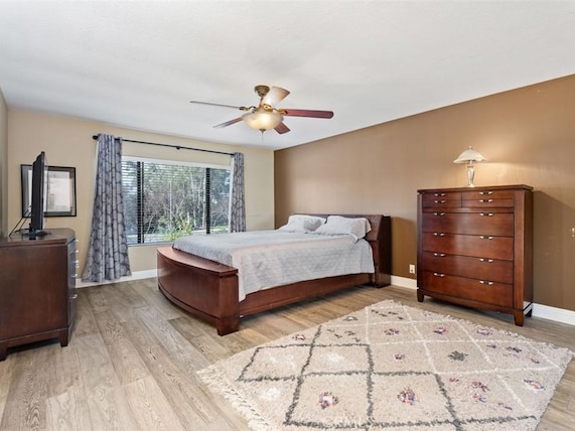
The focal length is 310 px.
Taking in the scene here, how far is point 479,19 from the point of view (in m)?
2.14

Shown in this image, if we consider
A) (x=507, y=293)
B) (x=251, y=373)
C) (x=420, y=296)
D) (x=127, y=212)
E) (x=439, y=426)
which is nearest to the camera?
(x=439, y=426)

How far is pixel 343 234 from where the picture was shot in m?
4.39

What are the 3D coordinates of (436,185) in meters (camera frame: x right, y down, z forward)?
(2.00, -0.40, 4.08)

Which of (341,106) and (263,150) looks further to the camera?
(263,150)

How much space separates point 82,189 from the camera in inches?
177

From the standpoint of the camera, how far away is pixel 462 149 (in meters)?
3.82

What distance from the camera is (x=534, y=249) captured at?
128 inches

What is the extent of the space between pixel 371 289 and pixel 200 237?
249cm

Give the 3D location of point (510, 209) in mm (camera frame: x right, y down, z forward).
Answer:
(2170, -53, 2961)

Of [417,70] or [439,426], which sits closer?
[439,426]

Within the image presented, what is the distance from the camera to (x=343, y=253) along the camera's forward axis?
405 cm

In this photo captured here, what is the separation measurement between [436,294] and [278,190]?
13.1 ft

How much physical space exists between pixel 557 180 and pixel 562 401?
2241 mm

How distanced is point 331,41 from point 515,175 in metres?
2.57

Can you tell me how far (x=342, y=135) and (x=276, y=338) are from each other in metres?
3.76

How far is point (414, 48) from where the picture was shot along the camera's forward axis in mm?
2510

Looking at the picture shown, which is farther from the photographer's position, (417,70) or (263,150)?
(263,150)

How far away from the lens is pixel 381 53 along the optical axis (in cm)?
258

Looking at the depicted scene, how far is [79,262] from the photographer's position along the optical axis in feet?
14.6

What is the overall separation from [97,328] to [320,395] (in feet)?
7.51

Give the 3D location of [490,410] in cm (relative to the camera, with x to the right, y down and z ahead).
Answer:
(114, 110, 171)

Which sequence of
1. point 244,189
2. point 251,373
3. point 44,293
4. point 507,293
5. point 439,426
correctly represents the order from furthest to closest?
point 244,189 → point 507,293 → point 44,293 → point 251,373 → point 439,426
